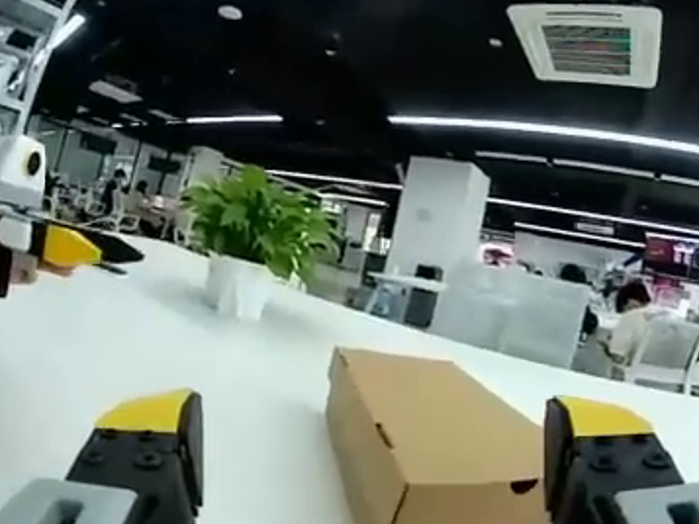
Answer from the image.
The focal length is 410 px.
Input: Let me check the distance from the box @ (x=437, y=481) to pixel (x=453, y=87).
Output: 3.90 m
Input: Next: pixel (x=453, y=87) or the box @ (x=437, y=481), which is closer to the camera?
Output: The box @ (x=437, y=481)
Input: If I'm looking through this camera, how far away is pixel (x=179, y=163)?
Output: 5.11 m
